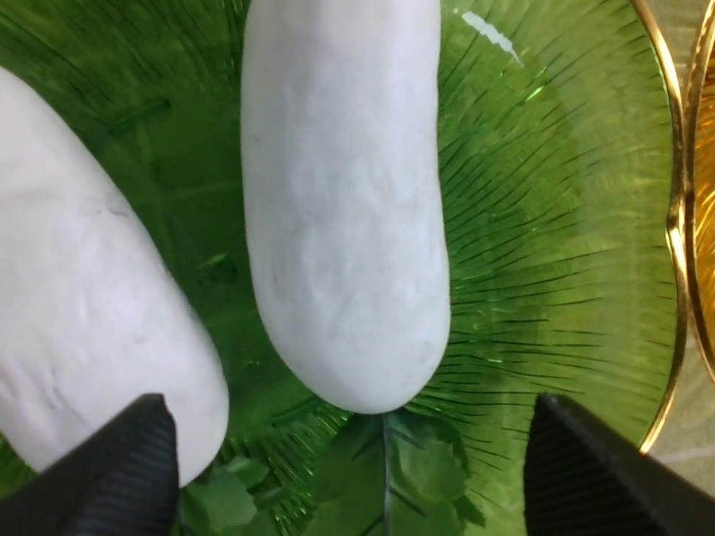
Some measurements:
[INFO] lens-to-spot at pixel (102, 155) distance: 184 millimeters
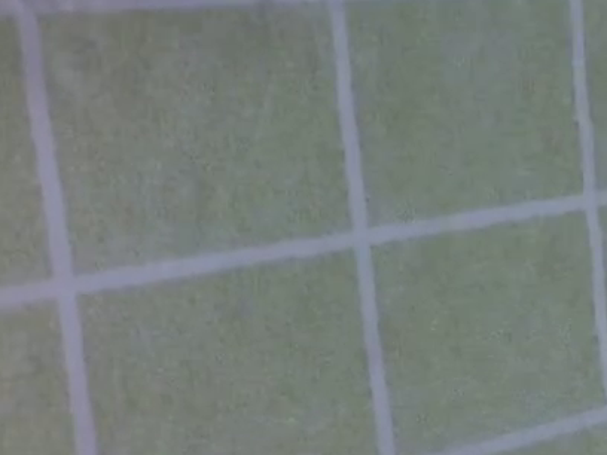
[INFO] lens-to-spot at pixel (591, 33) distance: 234 millimeters
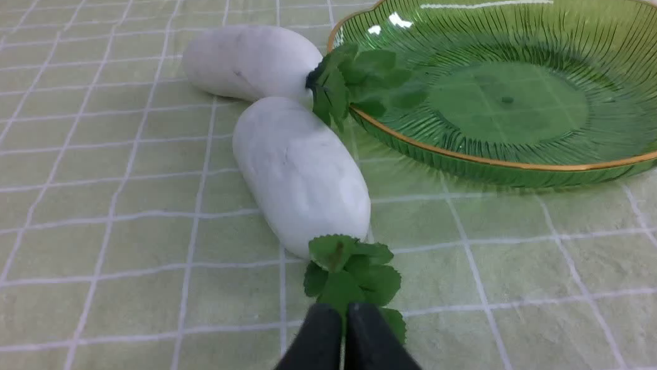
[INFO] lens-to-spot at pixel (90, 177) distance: 347 millimeters
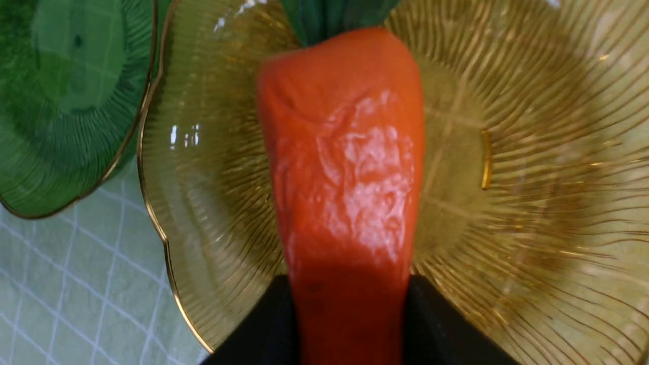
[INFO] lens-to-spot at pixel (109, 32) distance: 301 millimeters
